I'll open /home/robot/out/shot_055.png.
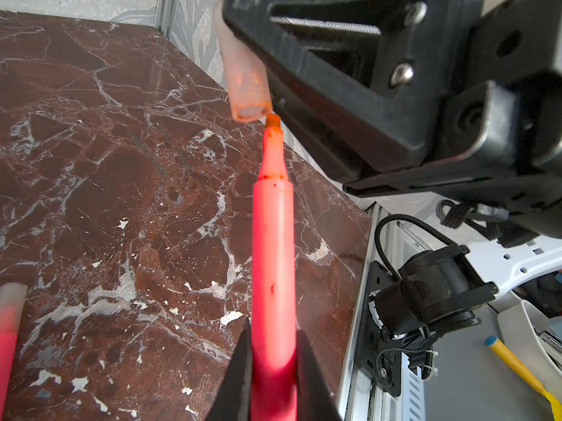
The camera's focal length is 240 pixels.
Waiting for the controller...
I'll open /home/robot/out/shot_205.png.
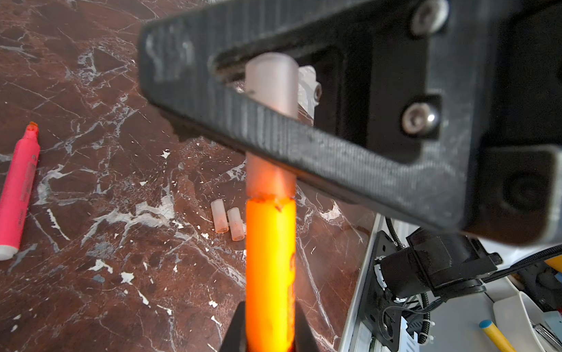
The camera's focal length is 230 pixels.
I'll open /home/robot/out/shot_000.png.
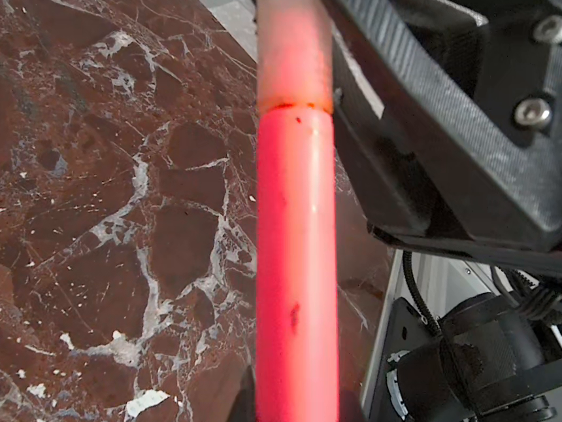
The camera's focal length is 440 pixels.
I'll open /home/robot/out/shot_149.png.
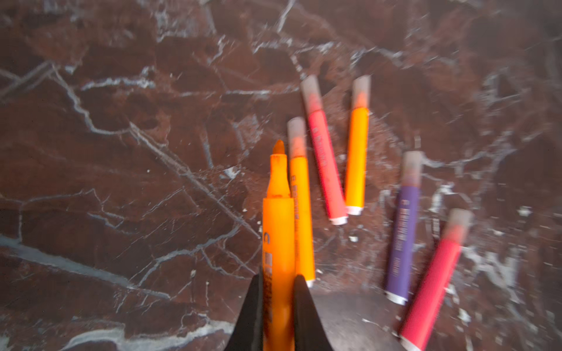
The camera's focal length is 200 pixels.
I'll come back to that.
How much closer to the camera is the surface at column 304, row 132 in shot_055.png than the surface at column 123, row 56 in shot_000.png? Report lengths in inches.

13 inches.

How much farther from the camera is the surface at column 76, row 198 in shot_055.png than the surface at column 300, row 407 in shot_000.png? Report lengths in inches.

7 inches.

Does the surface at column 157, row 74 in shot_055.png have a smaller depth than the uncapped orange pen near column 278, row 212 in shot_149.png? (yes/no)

No.

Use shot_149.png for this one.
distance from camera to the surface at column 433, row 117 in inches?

9 inches.

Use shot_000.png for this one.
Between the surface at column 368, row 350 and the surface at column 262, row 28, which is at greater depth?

The surface at column 368, row 350.

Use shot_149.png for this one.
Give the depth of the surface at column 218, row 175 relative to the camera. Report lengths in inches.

7 inches.

